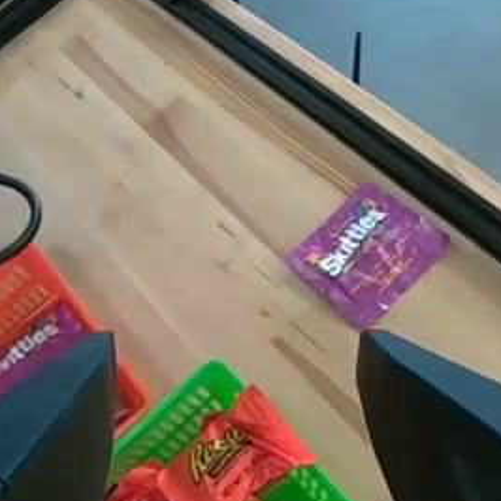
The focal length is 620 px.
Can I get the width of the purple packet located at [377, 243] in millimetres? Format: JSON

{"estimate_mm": 84}

